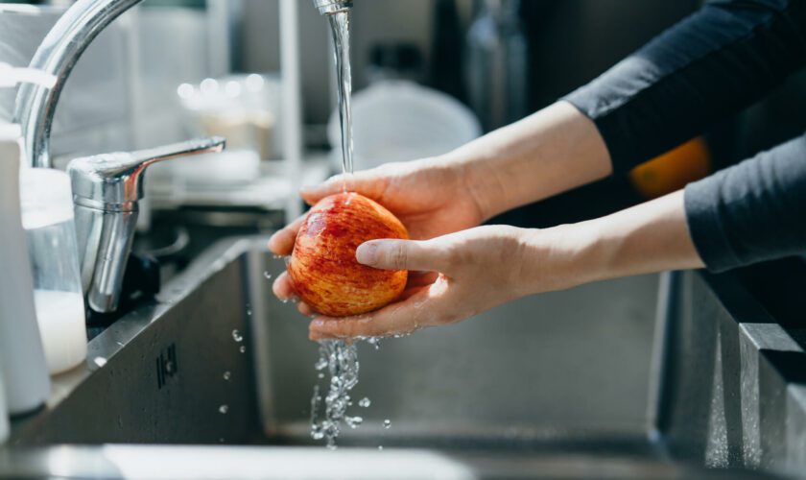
Determine the distance from the apple seen at x=337, y=256 to the white container seen at x=55, y=266. Give it in meters. Roughly is fine. Answer: 0.17 meters
I'd like to know which is nearer the camera: the surface at x=126, y=216 or the surface at x=633, y=285. Answer: The surface at x=126, y=216 is the nearer one.
So how far is the surface at x=126, y=216 from the surface at x=633, y=285? Give it in meters. Roughly is fine. Answer: It's about 0.47 meters.
Work out whether the surface at x=479, y=207 or the surface at x=461, y=304 is the more distant one. Answer: I think the surface at x=479, y=207.
